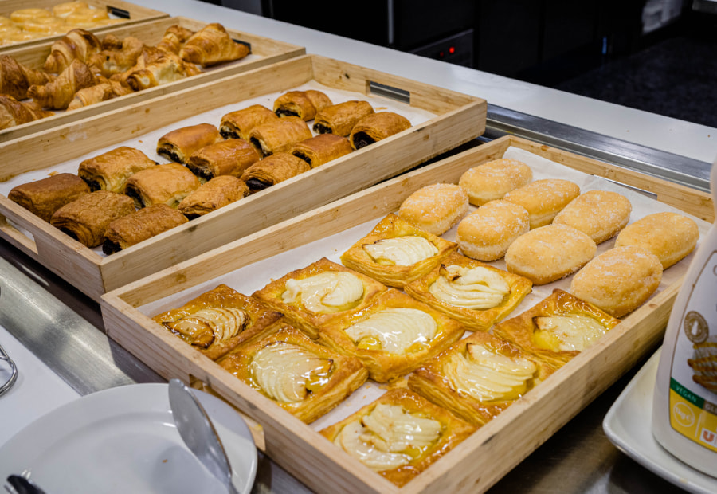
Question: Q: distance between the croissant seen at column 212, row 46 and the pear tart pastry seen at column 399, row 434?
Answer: 931 mm

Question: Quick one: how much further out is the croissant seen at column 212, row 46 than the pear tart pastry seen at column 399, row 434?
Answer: 788 mm

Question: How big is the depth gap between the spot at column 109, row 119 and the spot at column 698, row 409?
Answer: 570 mm

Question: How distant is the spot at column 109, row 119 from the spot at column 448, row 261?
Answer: 512 mm

